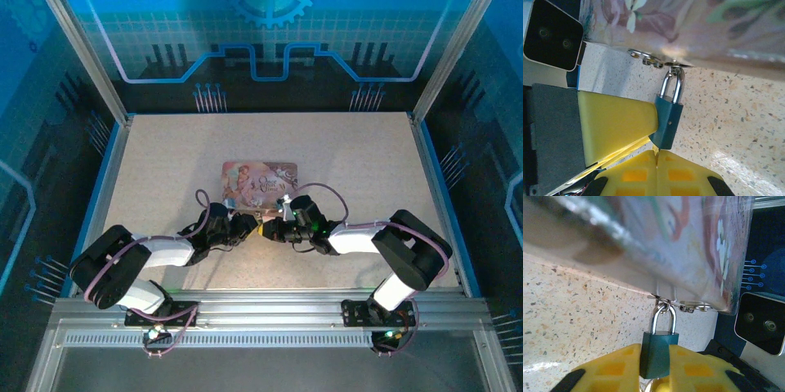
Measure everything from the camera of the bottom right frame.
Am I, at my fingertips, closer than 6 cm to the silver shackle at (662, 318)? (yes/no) No
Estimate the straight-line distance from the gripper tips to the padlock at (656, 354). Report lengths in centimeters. Something like 0.6 cm.
